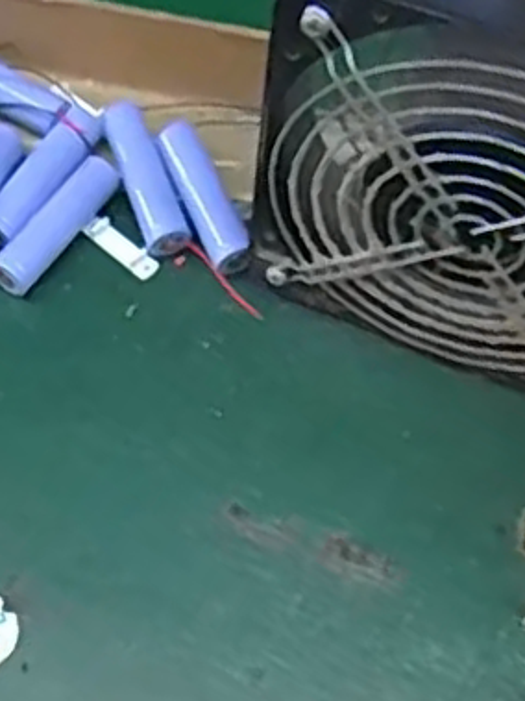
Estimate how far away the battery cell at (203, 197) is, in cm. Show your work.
Opposite edges: (166, 124), (241, 269)
True size ≈ 6.5 cm
Size in the image = √((241 - 166)² + (269 - 124)²) = 163 px
Focal length ≈ 1060 px
Distance = focal length × true size / size in the image = 1060 × 6.5 / 163 = 42.3 cm
